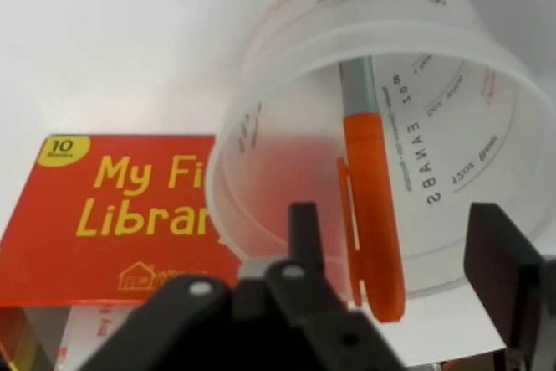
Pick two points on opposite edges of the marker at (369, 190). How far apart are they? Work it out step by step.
True size ≈ 1.3 cm
Endpoints: (347, 194), (391, 188)
Size in the image = sqrt((391 - 347)^2 + (194 - 188)^2) = 44 px
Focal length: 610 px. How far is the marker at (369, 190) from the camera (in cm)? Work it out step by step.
Distance from the camera = focal length * true size / size in the image = 610 * 1.3 / 44 = 18.0 cm
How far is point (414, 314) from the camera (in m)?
0.414
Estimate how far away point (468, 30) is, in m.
0.146
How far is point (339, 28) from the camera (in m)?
0.147
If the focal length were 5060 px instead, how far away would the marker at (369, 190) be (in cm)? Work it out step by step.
Distance from the camera = focal length * true size / size in the image = 5060 * 1.3 / 44 = 149.5 cm
